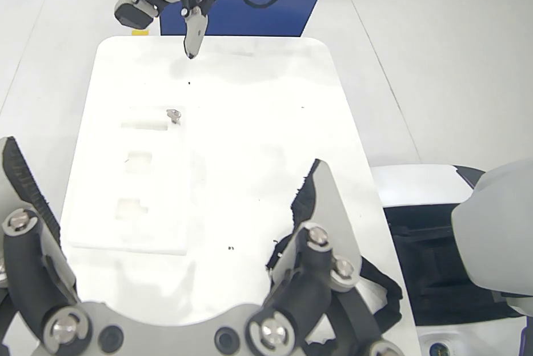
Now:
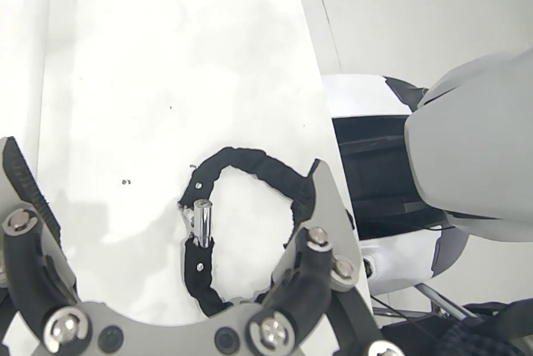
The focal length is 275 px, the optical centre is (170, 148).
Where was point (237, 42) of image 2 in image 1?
[305, 155]
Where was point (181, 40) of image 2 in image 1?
[266, 154]
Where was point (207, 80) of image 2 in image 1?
[284, 182]
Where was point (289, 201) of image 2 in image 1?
hidden
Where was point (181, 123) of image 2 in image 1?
[267, 211]
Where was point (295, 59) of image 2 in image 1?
[351, 165]
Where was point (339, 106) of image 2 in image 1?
[408, 194]
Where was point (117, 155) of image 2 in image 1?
[225, 230]
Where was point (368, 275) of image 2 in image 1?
out of view
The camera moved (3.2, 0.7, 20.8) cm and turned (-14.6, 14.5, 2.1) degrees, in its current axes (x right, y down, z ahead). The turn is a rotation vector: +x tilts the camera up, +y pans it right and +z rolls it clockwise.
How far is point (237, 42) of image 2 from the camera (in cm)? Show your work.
Match in image 1: (305, 155)
Lens distortion: small
With the camera's turn undone = (305, 155) rotated by (14.6, -14.5, -2.1) degrees = (228, 82)
Shift in y = 82 − 42 = 40 px
Pixels from centre = 82 − 148 = -66 px
Depth = (focal length × move down − pixels from centre × move ahead) / shift = (275 × 0.7 − (-66) × 20.8) / 40 = (192.5 − (-1372.8)) / 40 = 1565.3 / 40 = 39.1 cm
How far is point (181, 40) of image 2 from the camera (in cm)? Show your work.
Match in image 1: (266, 154)
Lens distortion: small
With the camera's turn undone = (266, 154) rotated by (14.6, -14.5, -2.1) degrees = (193, 82)
Shift in y = 82 − 40 = 42 px
Pixels from centre = 82 − 148 = -66 px
Depth = (focal length × move down − pixels from centre × move ahead) / shift = (275 × 0.7 − (-66) × 20.8) / 42 = (192.5 − (-1372.8)) / 42 = 1565.3 / 42 = 37.3 cm
